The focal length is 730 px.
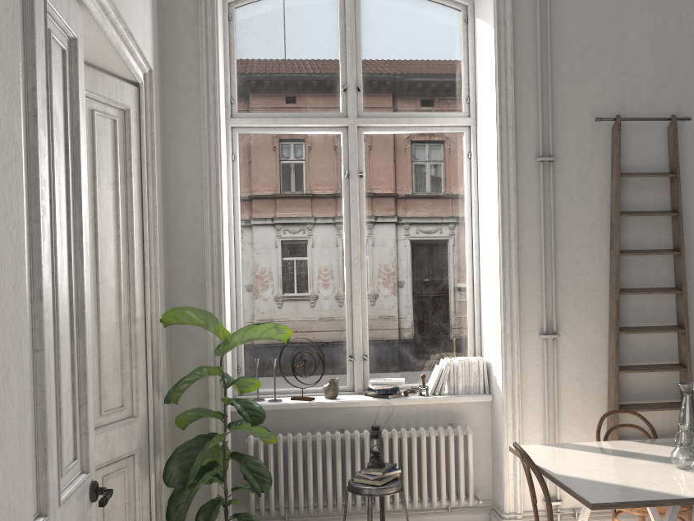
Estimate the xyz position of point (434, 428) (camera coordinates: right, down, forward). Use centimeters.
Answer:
(61, 116, 499)

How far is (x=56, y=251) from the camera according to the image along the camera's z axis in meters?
2.40

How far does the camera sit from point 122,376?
3.67m

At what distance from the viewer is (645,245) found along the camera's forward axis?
4886 millimetres

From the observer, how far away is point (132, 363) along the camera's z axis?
3752 mm

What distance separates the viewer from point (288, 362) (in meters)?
5.14

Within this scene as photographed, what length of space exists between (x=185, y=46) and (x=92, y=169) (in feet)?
4.75

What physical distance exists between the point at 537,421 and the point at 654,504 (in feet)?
5.53

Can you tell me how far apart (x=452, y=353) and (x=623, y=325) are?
118 centimetres

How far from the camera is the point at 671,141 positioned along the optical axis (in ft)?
16.0

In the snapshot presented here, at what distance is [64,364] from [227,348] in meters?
1.69

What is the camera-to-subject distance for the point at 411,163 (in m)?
5.26

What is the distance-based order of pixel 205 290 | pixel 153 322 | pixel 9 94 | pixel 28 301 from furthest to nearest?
pixel 205 290 → pixel 153 322 → pixel 28 301 → pixel 9 94

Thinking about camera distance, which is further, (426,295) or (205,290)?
(426,295)

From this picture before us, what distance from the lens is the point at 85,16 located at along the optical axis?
292cm

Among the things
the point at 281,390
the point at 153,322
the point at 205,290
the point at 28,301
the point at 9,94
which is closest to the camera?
the point at 9,94

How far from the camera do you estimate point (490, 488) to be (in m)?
5.01

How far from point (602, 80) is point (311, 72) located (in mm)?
1977

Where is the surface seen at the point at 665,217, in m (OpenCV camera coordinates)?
(2.14, -0.29, 4.90)

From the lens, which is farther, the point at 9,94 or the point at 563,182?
the point at 563,182

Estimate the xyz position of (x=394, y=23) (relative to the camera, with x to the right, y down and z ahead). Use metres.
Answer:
(0.34, -1.69, 5.28)

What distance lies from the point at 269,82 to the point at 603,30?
7.47 ft

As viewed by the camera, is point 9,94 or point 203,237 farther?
point 203,237
